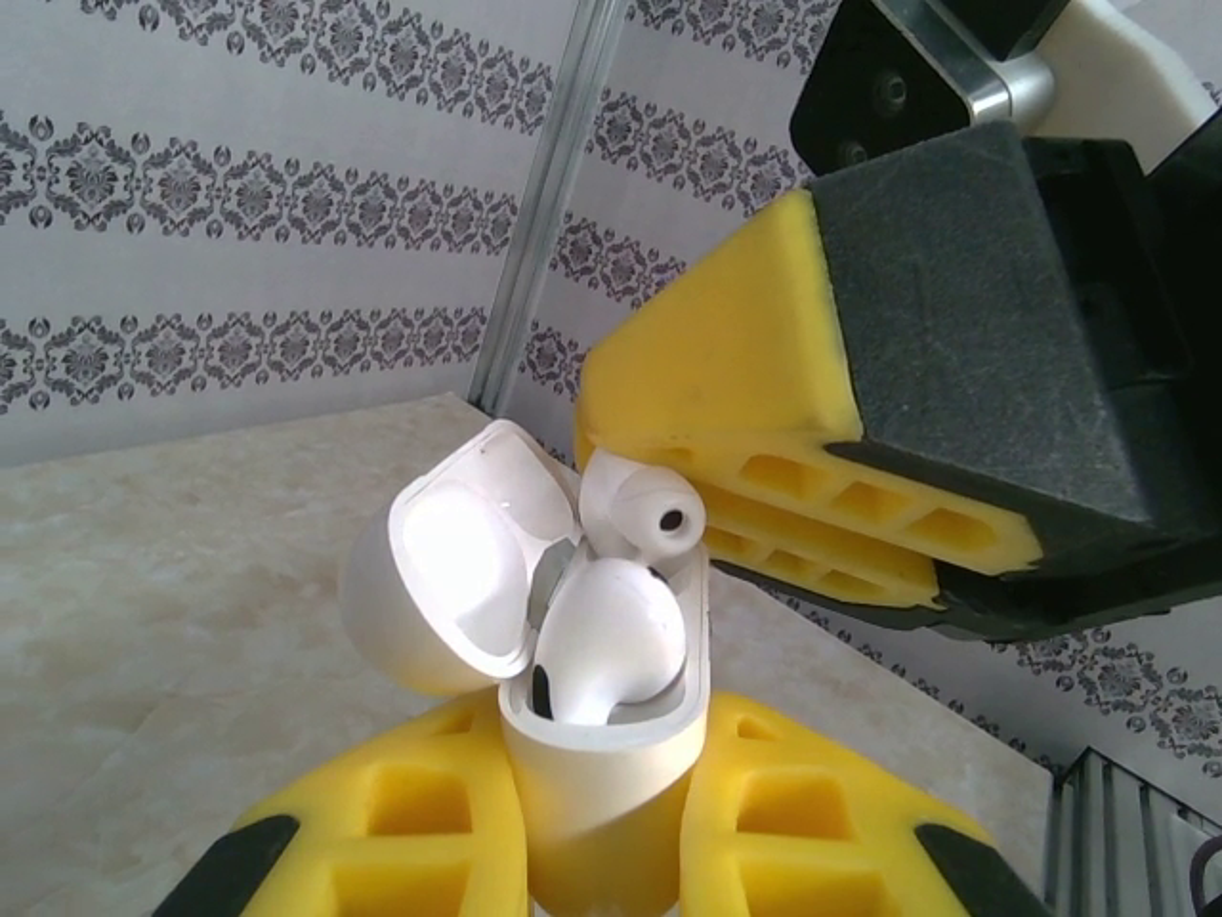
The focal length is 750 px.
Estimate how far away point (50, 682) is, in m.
0.390
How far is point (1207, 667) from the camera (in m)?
0.602
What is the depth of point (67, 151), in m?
0.481
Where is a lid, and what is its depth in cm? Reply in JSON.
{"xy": [434, 583], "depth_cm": 7.3}
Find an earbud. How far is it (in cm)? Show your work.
Location: (613, 640)
Edge pixels: (537, 641), (684, 641)
Size in the image = 684 − 537 = 147 px
Actual size ≈ 1.5 cm
Depth = focal length × actual size / size in the image = 750 × 1.5 / 147 = 7.7 cm
